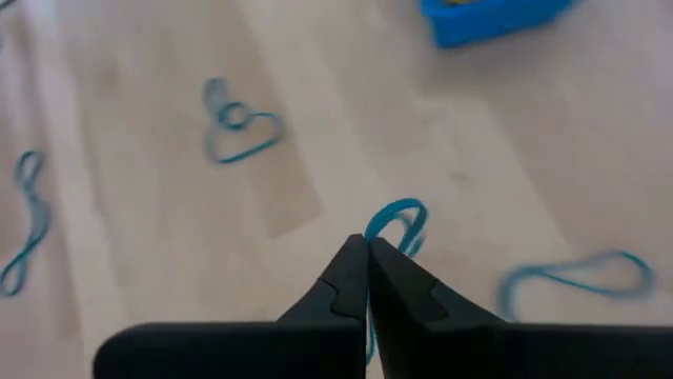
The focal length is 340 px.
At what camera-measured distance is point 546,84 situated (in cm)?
23.8

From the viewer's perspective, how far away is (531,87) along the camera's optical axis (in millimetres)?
240

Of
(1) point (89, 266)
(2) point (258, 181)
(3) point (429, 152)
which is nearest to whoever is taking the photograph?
(3) point (429, 152)

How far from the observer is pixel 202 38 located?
12.54 inches

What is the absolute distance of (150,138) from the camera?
1.018 ft

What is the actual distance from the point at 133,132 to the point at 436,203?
0.280 meters

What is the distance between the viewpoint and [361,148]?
261 millimetres

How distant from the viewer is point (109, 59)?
1.122ft

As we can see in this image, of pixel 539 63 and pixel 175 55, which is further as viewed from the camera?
pixel 175 55

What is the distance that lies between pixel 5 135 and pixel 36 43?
106mm

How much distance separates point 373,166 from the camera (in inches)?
10.08

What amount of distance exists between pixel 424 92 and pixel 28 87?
0.411 metres

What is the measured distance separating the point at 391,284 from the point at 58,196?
37.3 centimetres

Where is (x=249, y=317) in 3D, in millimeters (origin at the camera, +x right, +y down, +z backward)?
(-66, 95, -256)

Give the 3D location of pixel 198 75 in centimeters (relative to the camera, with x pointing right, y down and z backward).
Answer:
(-12.8, -10.6, -31.1)

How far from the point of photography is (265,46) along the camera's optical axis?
300 mm

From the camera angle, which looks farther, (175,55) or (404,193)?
(175,55)

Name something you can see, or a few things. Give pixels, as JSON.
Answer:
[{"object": "teal rubber band", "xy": [398, 223]}]
